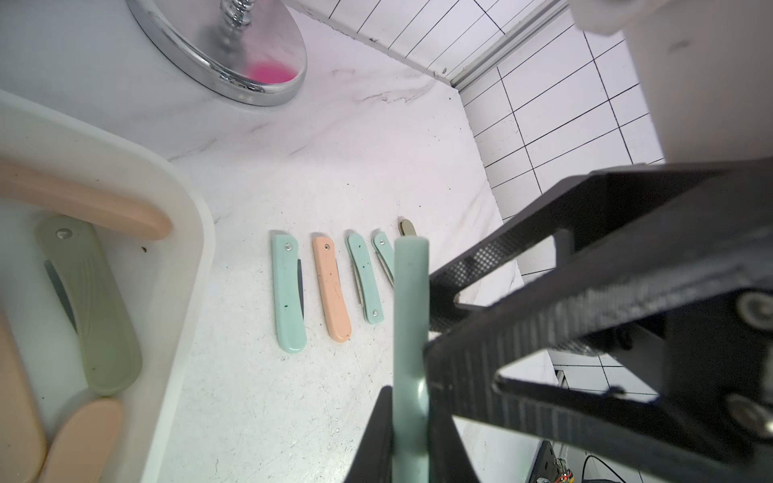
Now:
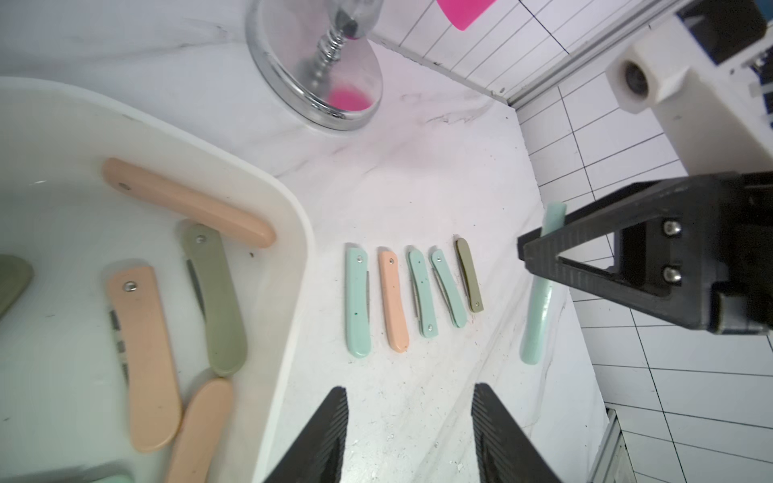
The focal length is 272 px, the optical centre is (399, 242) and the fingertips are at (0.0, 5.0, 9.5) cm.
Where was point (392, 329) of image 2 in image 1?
[331, 318]
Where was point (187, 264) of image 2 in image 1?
[46, 266]
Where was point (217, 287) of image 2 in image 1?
[92, 291]
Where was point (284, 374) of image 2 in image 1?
[171, 395]
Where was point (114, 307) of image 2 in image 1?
out of view
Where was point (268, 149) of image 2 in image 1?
[163, 125]
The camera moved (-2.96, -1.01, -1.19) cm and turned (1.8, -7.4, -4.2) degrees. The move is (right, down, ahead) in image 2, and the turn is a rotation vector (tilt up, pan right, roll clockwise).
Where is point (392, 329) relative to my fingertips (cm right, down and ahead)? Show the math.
In image 1: (331, 318)
Lens distortion: small
Without the rotation = (331, 318) rotated by (-1.8, 7.4, 4.2) degrees = (361, 321)
Parallax in x = 361 - 392 = -31 px
Pixels from centre = 361 - 399 = -38 px
Depth = (focal length · move right - pixels from centre · move ahead) / parallax = (272 · (-2.96) - (-38) · (-1.19)) / (-31) = (-805.12 - 45.22) / (-31) = -850.34 / (-31) = 27.4 cm
Right of the camera ≈ -0.7 cm
Down from the camera ≈ 8.2 cm
From the fingertips = (right, down, depth) - fingertips = (-0.7, 8.2, 27.4) - (0.0, 5.0, 9.5) = (-0.7, 3.2, 17.9) cm
Between the fingers? no
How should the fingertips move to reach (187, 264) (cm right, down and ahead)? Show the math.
In image 1: (46, 266)
Lens distortion: small
Without the rotation = (46, 266) rotated by (-1.8, 7.4, 4.2) degrees = (126, 249)
Parallax in x = 126 - 187 = -61 px
Pixels from centre = 126 - 399 = -273 px
Depth = (focal length · move right - pixels from centre · move ahead) / parallax = (272 · (-2.96) - (-273) · (-1.19)) / (-61) = (-805.12 - 324.87) / (-61) = -1129.99 / (-61) = 18.5 cm
Right of the camera = (x - centre x) · depth / focal length = (187 - 399) · 18.5 / 272 = -14.4 cm
Down from the camera = (y - centre y) · depth / focal length = (264 - 242) · 18.5 / 272 = 1.5 cm
From the fingertips = (right, down, depth) - fingertips = (-14.4, 1.5, 18.5) - (0.0, 5.0, 9.5) = (-14.4, -3.5, 9.0) cm
Between the fingers? no
